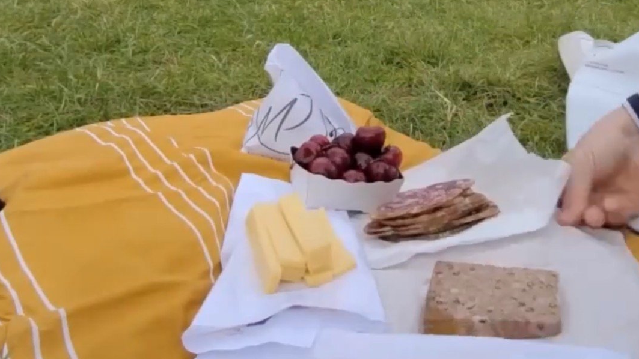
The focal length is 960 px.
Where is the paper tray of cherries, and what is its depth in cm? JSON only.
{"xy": [347, 170], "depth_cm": 72.1}
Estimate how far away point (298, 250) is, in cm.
59.0
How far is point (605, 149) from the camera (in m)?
0.68
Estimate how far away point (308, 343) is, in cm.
54.2
